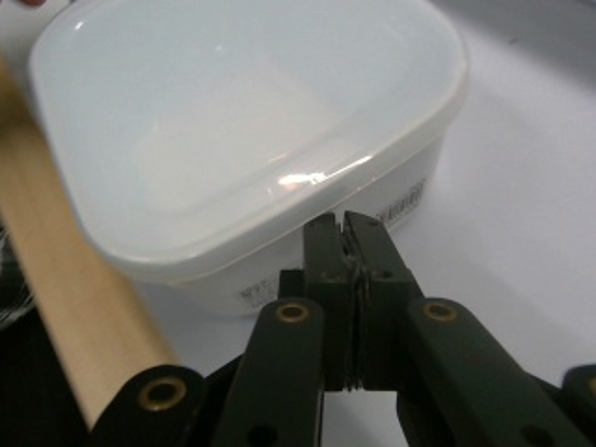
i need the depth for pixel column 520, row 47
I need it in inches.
7.2 in.
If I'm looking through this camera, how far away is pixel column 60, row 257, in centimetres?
18.5 cm.
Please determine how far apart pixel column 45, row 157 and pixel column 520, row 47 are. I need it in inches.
9.5 in.
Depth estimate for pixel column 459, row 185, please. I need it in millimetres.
159 mm.
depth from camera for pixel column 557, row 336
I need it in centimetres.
12.9 cm.
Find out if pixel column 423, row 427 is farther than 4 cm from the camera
Yes.
